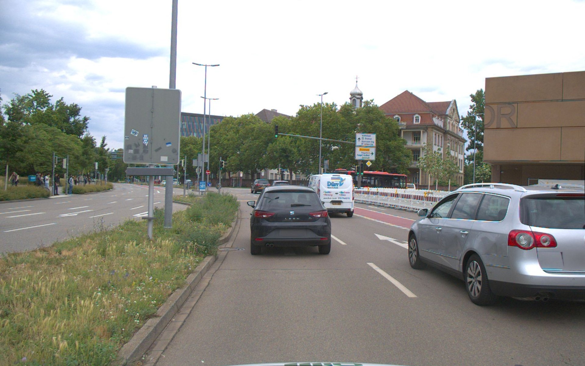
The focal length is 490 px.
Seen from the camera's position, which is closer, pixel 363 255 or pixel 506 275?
pixel 506 275

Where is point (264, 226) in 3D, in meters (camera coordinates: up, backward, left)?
(-0.86, -9.59, 0.63)

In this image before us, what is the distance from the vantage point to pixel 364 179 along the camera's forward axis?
195 feet

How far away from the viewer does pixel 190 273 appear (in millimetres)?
7466

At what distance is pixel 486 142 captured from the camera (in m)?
29.0

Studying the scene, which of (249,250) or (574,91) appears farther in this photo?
(574,91)

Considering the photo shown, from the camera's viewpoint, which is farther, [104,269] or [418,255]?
[418,255]

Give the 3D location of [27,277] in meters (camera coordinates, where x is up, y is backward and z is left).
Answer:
(-1.19, -6.30, 3.46)

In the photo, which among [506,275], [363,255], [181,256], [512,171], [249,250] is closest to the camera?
[506,275]

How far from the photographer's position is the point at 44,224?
52.4ft

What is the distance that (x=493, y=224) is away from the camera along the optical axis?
5.97 metres

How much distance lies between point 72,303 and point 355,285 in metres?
3.86

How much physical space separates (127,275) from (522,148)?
26426 mm

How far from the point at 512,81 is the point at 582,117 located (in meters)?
4.14

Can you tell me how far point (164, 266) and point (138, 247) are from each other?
4.51ft

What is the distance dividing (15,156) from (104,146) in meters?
30.8

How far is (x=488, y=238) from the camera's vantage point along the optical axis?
602 cm

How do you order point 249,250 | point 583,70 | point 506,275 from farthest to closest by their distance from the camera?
1. point 583,70
2. point 249,250
3. point 506,275

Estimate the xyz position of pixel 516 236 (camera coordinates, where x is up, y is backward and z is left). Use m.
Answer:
(-0.60, -5.49, -2.45)

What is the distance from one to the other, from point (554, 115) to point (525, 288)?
25404 mm

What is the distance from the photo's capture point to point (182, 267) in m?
7.56

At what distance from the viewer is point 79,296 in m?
5.51

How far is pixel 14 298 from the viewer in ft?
17.3
